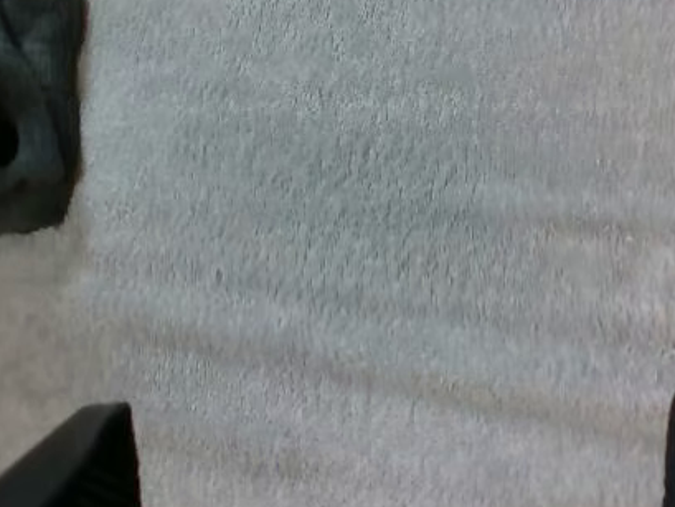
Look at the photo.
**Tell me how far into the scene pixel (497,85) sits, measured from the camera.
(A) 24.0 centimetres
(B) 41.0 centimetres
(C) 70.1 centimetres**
B

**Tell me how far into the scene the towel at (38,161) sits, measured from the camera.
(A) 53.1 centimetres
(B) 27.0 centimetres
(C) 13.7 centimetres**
A

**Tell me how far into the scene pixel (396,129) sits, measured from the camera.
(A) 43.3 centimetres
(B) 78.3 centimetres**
A

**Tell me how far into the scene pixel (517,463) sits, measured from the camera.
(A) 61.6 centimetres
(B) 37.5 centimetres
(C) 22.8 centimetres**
B

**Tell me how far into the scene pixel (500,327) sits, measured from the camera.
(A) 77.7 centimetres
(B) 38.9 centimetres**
B

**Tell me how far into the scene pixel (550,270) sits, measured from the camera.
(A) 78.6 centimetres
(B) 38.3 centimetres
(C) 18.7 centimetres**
B

